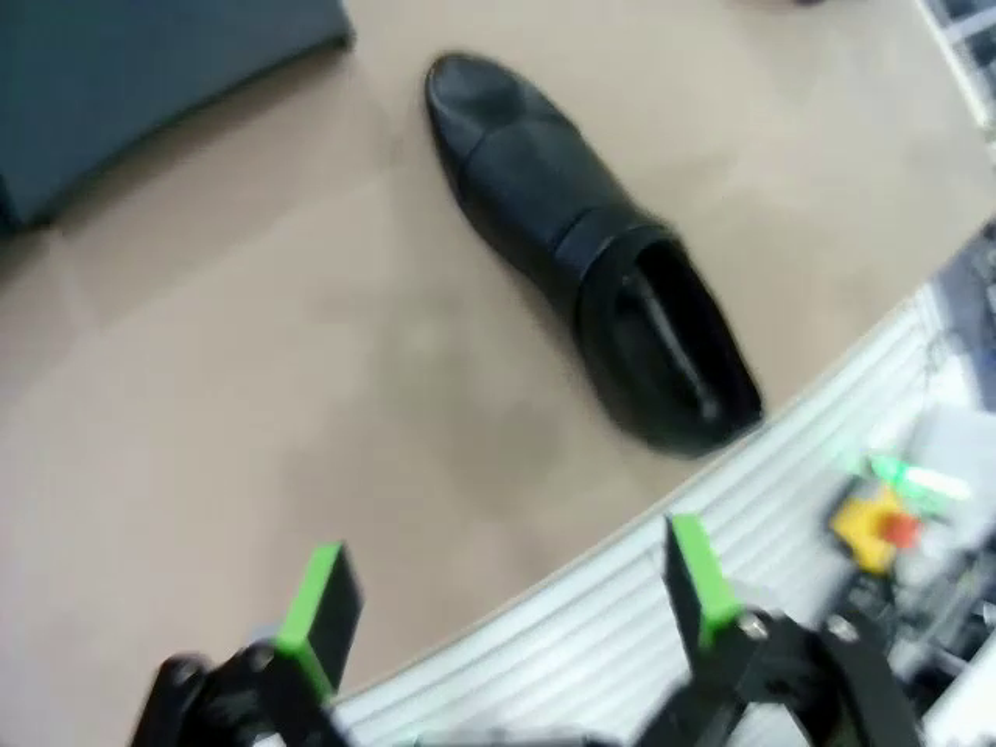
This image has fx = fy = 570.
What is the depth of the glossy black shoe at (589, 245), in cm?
28.9
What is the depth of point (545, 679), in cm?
50.7
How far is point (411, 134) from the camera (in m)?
0.320
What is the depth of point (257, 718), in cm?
9.0
